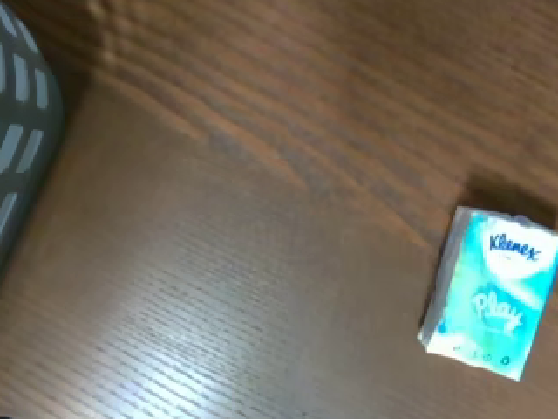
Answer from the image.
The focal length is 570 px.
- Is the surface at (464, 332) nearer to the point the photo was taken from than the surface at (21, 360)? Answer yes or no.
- Yes
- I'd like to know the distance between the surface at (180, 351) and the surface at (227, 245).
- Approximately 6.6 cm
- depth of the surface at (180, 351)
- Approximately 31.3 cm
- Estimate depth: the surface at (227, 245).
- Approximately 31.0 cm
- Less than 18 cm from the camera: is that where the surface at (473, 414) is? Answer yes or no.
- No
